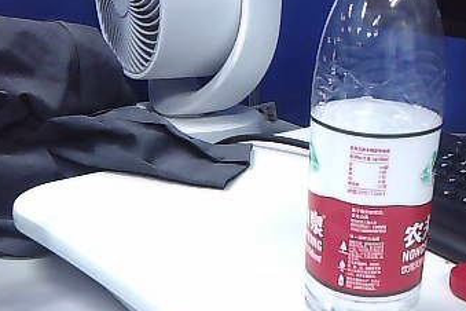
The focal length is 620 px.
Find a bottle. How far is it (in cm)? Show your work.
Position in the image: (380, 73)
Edge pixels: (311, 120), (439, 130)
Size in the image = √((439 − 311)² + (130 − 120)²) = 128 px
Real size ≈ 6.2 cm
Depth = focal length × real size / size in the image = 620 × 6.2 / 128 = 30.0 cm
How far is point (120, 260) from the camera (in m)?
0.437
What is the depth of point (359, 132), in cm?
29.8
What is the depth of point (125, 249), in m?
0.453
